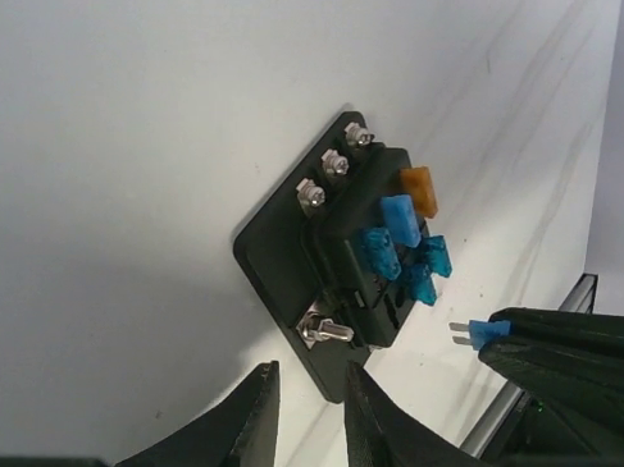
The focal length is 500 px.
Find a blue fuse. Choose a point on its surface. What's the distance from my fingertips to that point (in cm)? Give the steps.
Where the fingertips would meet: pixel (290, 368), depth ~ 15.0 cm
Blue fuse: pixel (397, 209), depth ~ 16.0 cm
Ahead = object depth - fingertip depth = 16.0 - 15.0 = 1.0 cm
Right of the fingertips ~ 3.4 cm
Down from the fingertips ~ -4.9 cm
Total distance = sqrt(ahead**2 + right**2 + down**2) = sqrt(1.0**2 + 3.4**2 + (-4.9)**2) = 6.0 cm
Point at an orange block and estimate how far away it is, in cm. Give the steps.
Location: (418, 184)
Edges: (413, 168), (425, 216)
Size in pixels = sqrt((425 - 413)**2 + (216 - 168)**2) = 49 px
Physical size ~ 1.7 cm
Depth = focal length * physical size / size in pixels = 500 * 1.7 / 49 = 17.3 cm
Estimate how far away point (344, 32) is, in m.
0.163
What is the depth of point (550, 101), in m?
0.357
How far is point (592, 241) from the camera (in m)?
0.599
